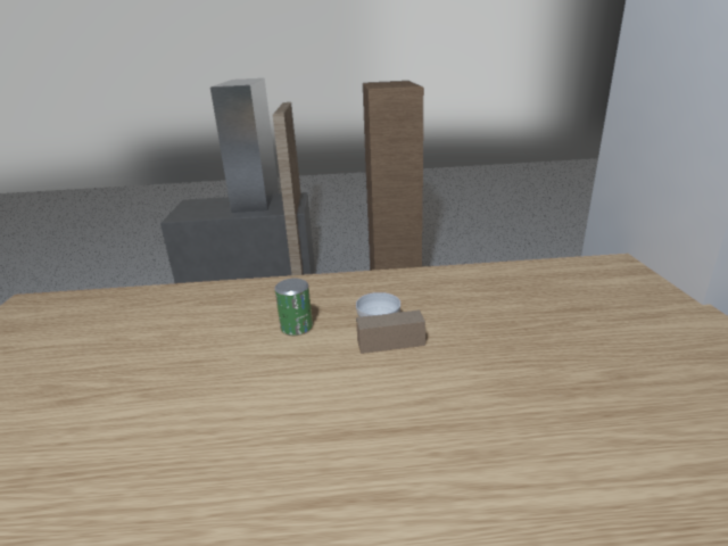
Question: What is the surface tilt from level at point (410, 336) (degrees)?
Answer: 90

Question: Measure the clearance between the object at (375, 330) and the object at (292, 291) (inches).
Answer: 4.5

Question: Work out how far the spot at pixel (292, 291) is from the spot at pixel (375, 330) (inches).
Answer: 7.7

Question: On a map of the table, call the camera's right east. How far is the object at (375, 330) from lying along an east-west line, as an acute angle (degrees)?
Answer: 9

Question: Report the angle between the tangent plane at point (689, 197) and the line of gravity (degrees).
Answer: 0

